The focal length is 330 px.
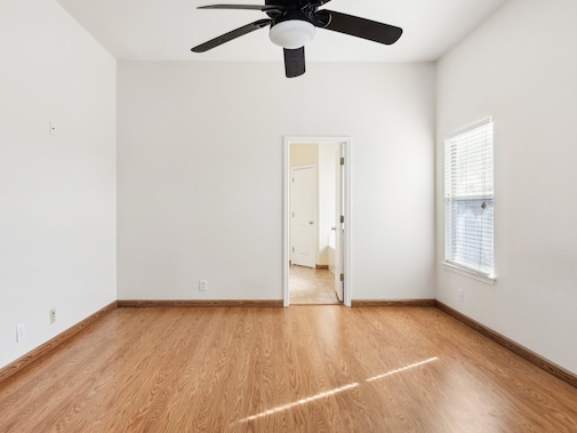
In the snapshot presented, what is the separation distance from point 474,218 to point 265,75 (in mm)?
2742

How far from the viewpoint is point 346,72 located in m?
3.94

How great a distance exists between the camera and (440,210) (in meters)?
3.95

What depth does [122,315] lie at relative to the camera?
361cm

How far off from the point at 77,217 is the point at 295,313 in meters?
2.43

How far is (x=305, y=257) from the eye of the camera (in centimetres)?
676

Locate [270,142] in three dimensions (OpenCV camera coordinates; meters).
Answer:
(-0.22, -0.88, 3.92)

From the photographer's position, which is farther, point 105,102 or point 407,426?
point 105,102

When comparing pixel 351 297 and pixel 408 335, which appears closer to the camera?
pixel 408 335

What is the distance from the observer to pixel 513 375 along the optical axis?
95.7 inches

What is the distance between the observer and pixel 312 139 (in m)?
3.95

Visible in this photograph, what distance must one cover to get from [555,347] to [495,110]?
194 centimetres

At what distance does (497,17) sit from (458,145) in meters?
1.18

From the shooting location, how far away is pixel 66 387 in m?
2.18

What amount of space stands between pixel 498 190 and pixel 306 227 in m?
4.08

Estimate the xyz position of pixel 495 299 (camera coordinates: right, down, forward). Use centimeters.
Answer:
(183, 74, 305)

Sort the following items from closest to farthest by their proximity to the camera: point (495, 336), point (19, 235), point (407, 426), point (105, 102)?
1. point (407, 426)
2. point (19, 235)
3. point (495, 336)
4. point (105, 102)

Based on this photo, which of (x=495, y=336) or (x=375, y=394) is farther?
(x=495, y=336)

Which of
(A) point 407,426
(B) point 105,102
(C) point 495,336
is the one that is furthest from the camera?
(B) point 105,102

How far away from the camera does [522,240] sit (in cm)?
272

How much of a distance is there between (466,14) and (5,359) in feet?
14.9

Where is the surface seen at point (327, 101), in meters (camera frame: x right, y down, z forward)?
(0.46, -1.38, 3.95)

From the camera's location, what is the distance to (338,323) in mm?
3466
